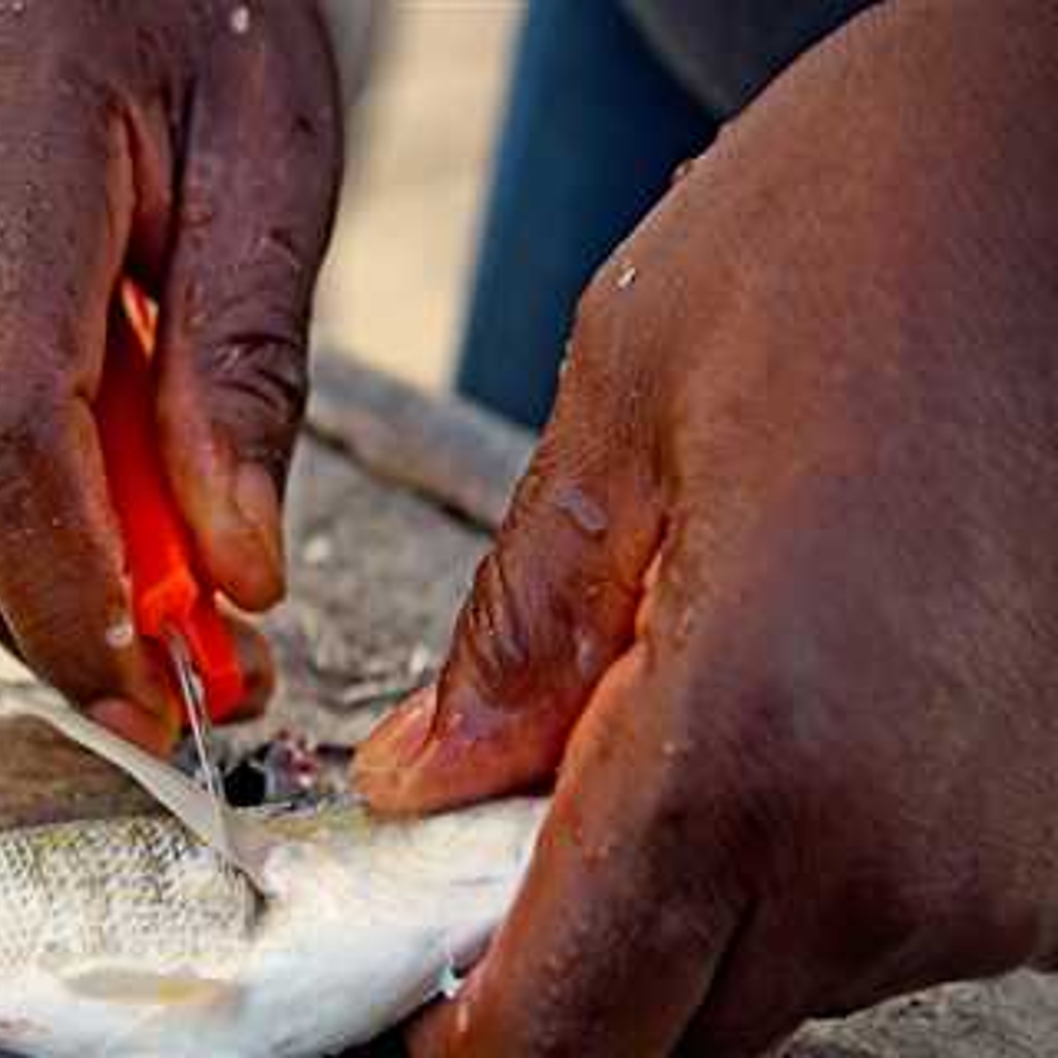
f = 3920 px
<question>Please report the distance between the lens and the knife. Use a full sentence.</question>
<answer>The distance from the camera to the knife is 0.571 m.</answer>
